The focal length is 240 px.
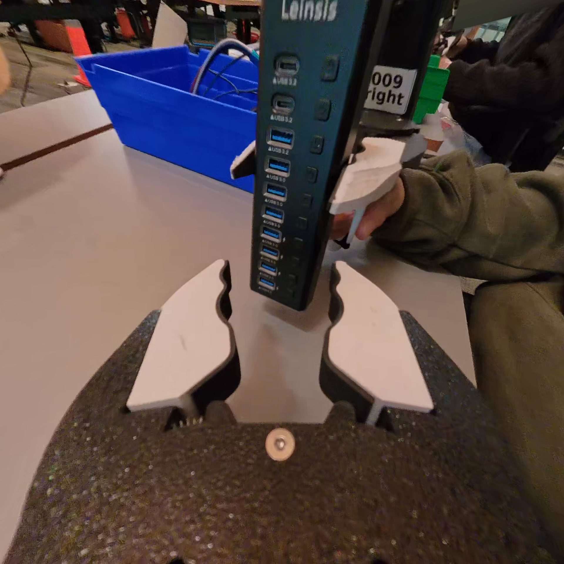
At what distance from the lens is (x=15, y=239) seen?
242 millimetres

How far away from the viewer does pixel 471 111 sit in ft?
2.277

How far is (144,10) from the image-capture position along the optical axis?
144.70 inches

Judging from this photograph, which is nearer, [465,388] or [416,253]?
[465,388]

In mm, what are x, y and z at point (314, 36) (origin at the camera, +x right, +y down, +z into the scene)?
(12, -94, 91)

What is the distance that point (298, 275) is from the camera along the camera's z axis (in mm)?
154

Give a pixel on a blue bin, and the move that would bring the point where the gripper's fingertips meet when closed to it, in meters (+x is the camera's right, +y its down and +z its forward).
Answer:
(171, 103), offset (-0.133, -0.204, 0.141)

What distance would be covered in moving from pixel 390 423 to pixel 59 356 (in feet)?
0.752

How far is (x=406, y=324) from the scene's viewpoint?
84 millimetres

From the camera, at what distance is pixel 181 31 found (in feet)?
8.017

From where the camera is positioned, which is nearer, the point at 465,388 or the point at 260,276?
the point at 465,388

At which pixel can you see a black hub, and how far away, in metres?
(302,158), 0.117 metres

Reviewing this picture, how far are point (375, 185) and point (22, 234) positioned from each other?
13.47 inches

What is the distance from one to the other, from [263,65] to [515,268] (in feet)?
1.031

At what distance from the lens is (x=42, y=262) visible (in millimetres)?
228

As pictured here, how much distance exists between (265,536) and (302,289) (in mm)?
127

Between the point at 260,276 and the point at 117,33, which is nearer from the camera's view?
the point at 260,276

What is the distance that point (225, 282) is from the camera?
0.106 meters

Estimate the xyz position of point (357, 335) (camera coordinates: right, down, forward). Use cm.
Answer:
(2.5, 1.8, 7.9)
